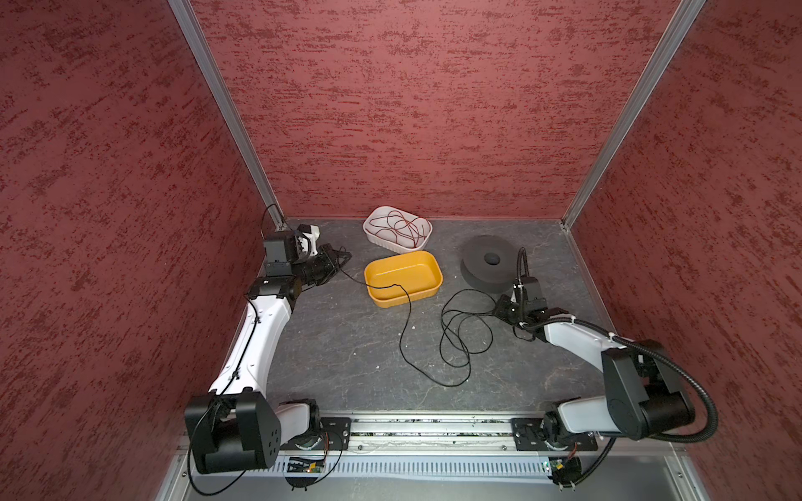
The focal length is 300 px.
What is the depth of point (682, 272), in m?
0.75
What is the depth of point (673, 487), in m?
0.70
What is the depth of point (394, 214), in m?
1.18
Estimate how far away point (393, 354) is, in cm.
89.2
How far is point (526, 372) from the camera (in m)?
0.86
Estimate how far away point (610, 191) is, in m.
1.03
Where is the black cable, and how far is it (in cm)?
(434, 382), 83.7 cm
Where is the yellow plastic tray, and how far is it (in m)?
(419, 274), 1.068 m
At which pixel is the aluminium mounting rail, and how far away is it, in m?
(380, 432), 0.772 m
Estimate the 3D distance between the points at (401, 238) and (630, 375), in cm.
85.2
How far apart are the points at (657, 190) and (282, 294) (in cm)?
97.9
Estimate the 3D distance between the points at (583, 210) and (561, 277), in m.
0.31
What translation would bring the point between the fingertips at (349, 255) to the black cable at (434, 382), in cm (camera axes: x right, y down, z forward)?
22.6, 35.2, 3.6
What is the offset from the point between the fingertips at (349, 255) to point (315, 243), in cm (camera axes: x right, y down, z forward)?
-6.6, -3.2, -7.5
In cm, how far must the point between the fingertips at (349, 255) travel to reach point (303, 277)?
16.1
